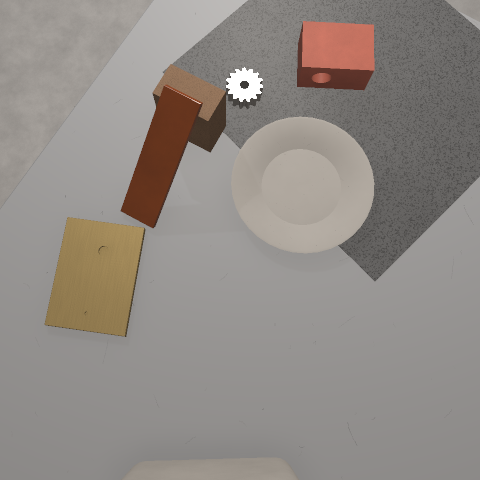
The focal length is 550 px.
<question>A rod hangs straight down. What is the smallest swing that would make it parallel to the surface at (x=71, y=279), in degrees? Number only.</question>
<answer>90</answer>
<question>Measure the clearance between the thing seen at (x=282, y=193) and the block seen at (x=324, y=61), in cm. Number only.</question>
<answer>5.2</answer>
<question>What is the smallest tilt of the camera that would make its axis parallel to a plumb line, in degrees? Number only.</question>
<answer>13</answer>
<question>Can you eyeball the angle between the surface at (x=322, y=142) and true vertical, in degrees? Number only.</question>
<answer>69</answer>
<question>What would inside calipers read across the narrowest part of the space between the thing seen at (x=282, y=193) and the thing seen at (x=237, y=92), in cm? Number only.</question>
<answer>3.8</answer>
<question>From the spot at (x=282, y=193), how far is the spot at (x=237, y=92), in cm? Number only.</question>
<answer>14.5</answer>
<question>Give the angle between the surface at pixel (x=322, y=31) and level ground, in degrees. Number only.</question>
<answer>0</answer>
